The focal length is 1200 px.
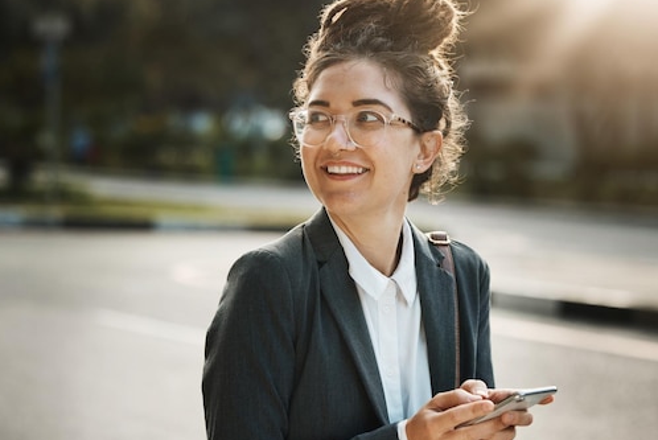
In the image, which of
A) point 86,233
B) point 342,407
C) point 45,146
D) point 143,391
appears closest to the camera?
point 342,407

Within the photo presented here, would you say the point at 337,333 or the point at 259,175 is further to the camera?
the point at 259,175

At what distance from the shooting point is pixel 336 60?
222cm

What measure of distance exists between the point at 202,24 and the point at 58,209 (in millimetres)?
25873

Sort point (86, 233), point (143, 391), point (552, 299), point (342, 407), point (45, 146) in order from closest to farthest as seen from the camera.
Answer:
point (342, 407) → point (143, 391) → point (552, 299) → point (86, 233) → point (45, 146)

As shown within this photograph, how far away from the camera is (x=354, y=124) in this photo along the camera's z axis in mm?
2246

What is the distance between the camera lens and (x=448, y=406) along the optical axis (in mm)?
2030

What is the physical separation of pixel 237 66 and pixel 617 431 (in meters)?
41.9

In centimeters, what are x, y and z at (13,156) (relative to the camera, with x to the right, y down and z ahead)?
(-615, -124, 2330)

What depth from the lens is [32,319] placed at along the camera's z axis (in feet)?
30.7

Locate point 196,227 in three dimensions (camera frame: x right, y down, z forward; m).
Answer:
(-1.99, 0.12, 17.88)

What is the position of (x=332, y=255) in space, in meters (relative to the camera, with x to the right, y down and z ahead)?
(0.01, 0.07, 2.22)

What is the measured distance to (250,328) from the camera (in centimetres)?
209

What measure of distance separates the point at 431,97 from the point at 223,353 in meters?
0.64

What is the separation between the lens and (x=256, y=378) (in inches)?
81.9

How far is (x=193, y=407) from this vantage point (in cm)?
664

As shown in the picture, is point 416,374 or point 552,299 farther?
point 552,299

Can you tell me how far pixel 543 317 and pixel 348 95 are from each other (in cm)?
826

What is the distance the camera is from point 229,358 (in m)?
2.09

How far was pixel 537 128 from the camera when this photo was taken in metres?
38.1

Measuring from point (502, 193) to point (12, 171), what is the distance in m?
10.8

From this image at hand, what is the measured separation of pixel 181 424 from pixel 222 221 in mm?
11709

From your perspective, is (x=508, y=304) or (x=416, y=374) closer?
(x=416, y=374)
